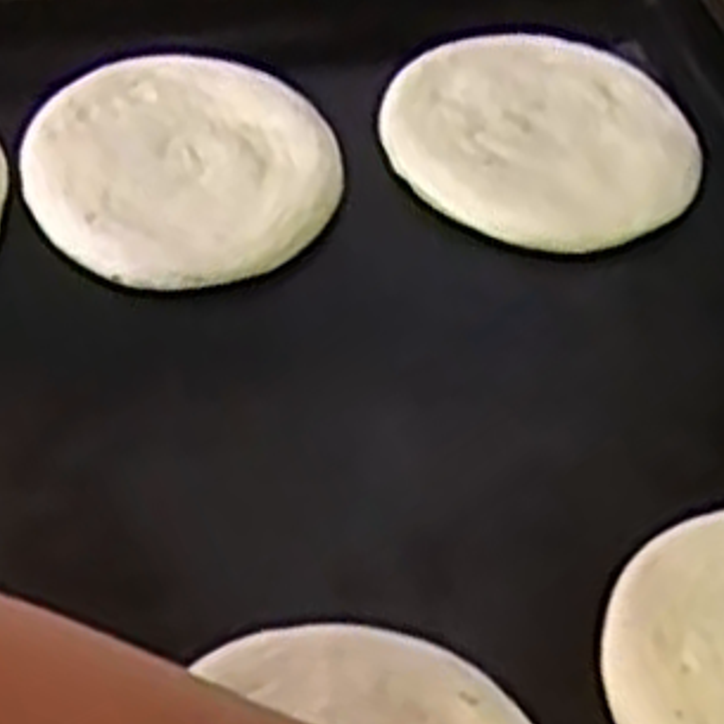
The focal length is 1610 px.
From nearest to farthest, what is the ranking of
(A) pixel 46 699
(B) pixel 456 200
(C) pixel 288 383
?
1. (A) pixel 46 699
2. (C) pixel 288 383
3. (B) pixel 456 200

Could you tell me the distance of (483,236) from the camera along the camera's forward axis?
654mm

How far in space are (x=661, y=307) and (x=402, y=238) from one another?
107 mm

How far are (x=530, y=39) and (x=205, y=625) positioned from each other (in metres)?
0.335

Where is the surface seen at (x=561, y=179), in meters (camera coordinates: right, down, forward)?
(0.082, -0.076, 0.672)

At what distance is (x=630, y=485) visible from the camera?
602mm

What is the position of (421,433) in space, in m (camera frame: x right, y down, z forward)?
(0.021, 0.026, 0.587)

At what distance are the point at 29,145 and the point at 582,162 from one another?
231 millimetres

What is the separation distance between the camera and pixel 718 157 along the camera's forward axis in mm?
694

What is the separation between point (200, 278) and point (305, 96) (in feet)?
0.380

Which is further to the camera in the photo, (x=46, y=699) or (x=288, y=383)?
(x=288, y=383)

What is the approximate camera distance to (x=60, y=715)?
1.073 ft

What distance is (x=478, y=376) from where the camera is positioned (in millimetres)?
615

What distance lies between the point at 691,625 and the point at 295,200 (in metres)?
0.235

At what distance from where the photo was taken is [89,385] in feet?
1.923

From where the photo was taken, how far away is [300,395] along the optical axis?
593mm

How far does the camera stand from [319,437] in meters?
0.580

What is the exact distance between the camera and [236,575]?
53.7 centimetres

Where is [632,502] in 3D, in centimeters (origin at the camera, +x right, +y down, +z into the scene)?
(9.8, 5.1, 59.6)

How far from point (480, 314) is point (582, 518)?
100mm

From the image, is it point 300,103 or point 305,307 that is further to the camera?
point 300,103

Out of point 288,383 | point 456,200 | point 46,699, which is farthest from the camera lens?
point 456,200
